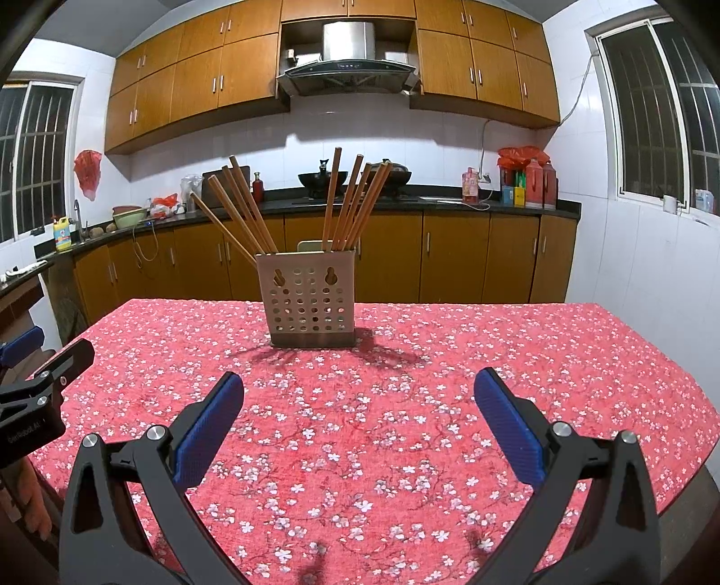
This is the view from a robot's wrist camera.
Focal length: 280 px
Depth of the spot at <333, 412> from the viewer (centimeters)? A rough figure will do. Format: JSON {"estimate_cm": 27}
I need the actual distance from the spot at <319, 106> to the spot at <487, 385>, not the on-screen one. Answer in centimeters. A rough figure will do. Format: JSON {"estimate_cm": 214}
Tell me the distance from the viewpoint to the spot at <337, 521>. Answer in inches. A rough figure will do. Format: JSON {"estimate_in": 6}
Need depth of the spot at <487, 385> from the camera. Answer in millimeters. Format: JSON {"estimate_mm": 99}
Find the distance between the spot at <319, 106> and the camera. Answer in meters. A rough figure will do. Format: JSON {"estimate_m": 1.68}
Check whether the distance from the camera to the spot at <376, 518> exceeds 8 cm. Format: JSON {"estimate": true}
